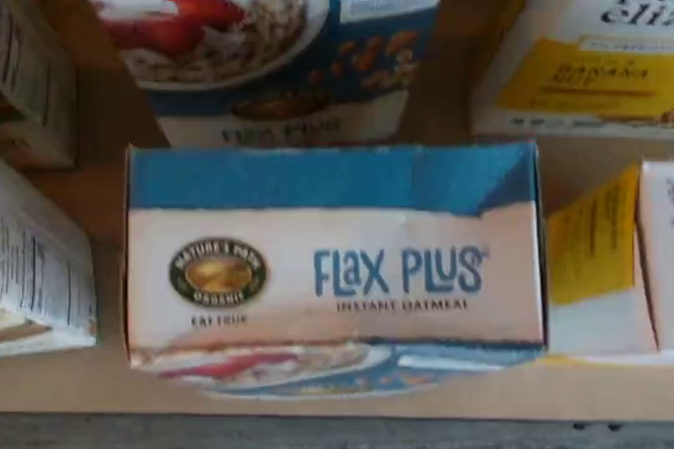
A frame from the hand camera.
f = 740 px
Side to side, the width of the round dark logo near [214, 271] is about 0.03 m.
The range from the camera to the round dark logo near [214, 271] is 0.22 m.
